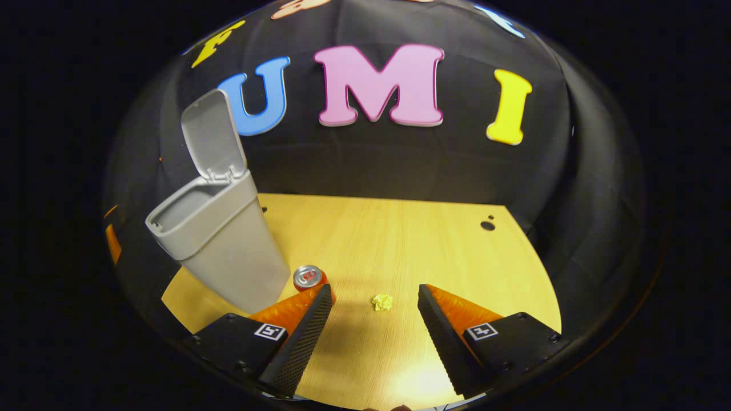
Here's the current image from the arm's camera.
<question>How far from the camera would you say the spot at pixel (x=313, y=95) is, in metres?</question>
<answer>0.403 m.</answer>
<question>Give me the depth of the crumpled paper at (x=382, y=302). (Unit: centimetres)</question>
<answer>32.8 cm.</answer>
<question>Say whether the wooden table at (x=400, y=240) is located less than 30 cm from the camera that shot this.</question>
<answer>No.</answer>
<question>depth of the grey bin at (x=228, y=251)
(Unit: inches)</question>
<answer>8.4 in.</answer>
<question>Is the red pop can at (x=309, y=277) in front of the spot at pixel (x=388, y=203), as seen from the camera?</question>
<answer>Yes.</answer>
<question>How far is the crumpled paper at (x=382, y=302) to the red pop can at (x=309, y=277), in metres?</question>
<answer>0.166 m.</answer>
